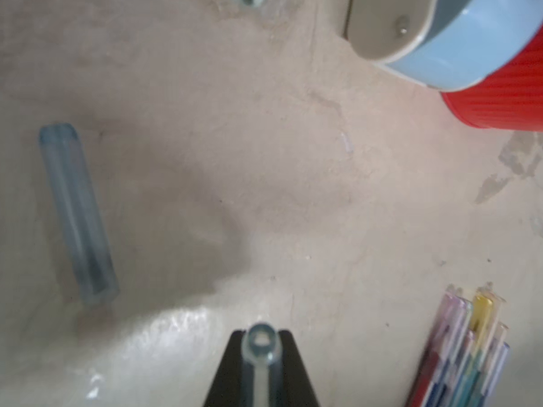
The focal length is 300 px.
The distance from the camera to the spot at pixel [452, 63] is 0.091 m.
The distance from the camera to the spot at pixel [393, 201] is 0.140 m.
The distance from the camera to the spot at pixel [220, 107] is 0.092 m.
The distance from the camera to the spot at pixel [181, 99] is 0.087 m.
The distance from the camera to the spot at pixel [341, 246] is 0.131 m.
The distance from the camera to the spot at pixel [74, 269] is 0.085 m.
